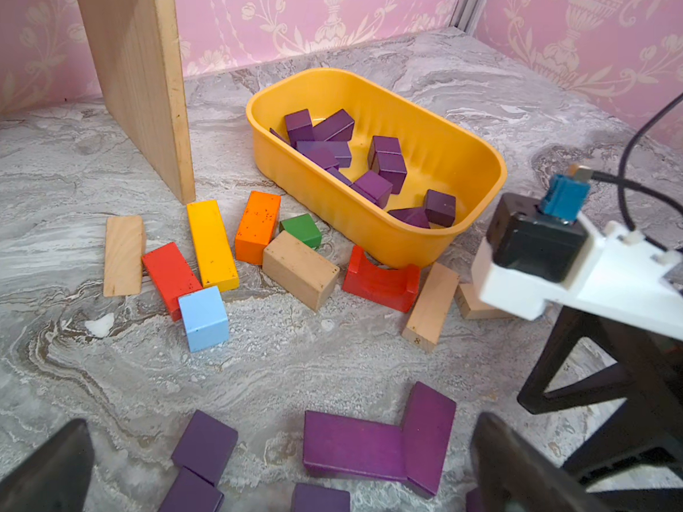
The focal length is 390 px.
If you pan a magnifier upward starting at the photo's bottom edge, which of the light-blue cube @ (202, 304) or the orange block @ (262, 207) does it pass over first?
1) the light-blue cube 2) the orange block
1) the light-blue cube

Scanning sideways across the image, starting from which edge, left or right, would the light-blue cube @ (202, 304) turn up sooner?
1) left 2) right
1) left

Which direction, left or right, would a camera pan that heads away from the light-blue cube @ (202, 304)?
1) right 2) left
1) right

